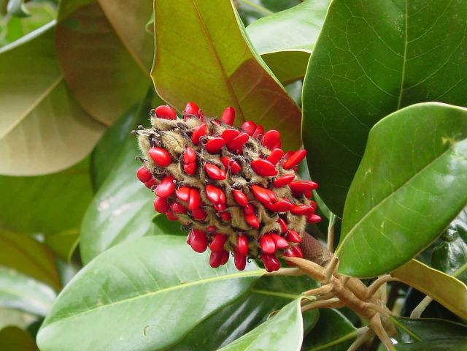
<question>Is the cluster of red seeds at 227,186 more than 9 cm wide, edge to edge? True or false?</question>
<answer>false</answer>
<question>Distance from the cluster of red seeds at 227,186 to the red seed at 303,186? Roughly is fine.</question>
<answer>4 cm</answer>
